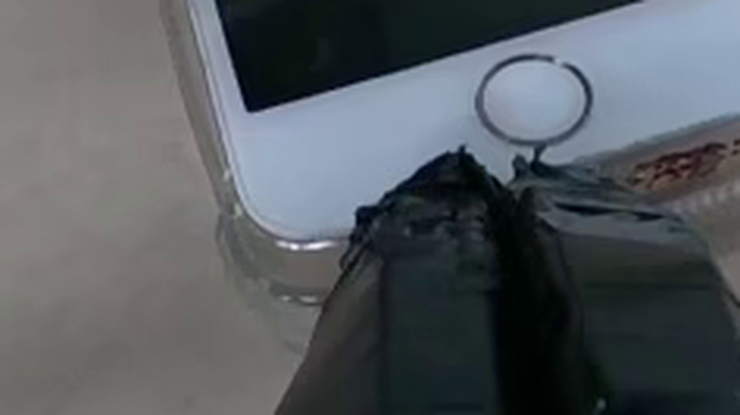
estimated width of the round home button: 10 mm.
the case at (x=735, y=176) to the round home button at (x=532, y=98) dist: 21 mm.
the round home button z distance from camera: 112 mm.
